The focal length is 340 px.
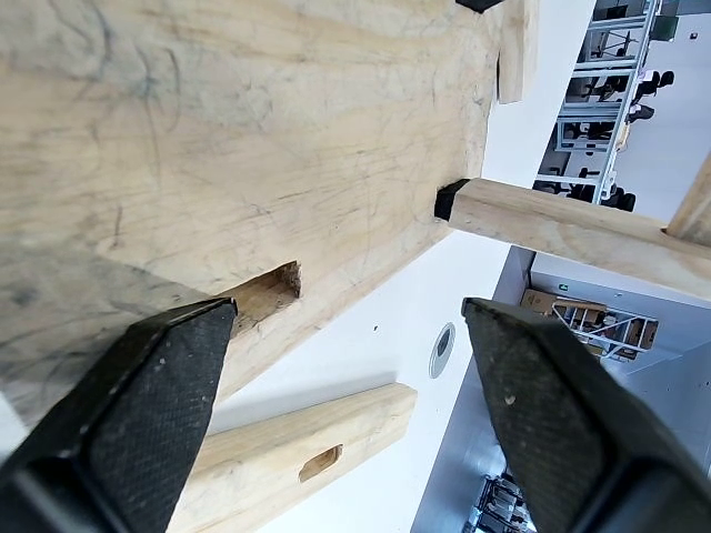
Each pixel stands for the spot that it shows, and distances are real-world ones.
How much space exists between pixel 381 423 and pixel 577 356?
0.568ft

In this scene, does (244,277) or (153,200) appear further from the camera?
(244,277)

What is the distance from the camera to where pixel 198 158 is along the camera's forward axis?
0.07 m

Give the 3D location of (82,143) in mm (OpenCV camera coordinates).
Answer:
(-48, -26, 60)

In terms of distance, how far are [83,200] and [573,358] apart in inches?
3.72

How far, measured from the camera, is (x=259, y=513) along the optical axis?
141 millimetres

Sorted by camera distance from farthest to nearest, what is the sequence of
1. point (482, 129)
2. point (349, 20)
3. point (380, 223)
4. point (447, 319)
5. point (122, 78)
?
point (447, 319) > point (482, 129) > point (380, 223) > point (349, 20) > point (122, 78)

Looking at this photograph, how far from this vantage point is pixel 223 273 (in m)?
0.09

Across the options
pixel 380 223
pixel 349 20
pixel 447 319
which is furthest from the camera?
pixel 447 319

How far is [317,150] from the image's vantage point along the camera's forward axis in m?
0.10

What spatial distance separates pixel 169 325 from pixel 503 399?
0.07 metres

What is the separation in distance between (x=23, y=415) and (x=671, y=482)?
0.11 metres

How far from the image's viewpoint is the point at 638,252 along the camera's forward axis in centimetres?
14.2

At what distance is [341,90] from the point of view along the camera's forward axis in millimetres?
99

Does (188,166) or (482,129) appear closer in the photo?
(188,166)

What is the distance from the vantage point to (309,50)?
8.6cm

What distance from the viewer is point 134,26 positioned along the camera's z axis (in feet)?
0.20

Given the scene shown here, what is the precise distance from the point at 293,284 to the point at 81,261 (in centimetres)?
5.9

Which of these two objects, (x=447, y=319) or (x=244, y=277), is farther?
(x=447, y=319)

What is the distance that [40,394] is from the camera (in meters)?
0.07

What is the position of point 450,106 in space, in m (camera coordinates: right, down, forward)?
(0.046, -0.084, 0.156)

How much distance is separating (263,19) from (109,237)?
58 mm

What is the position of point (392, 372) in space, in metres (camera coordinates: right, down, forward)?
(0.030, 0.062, 0.248)
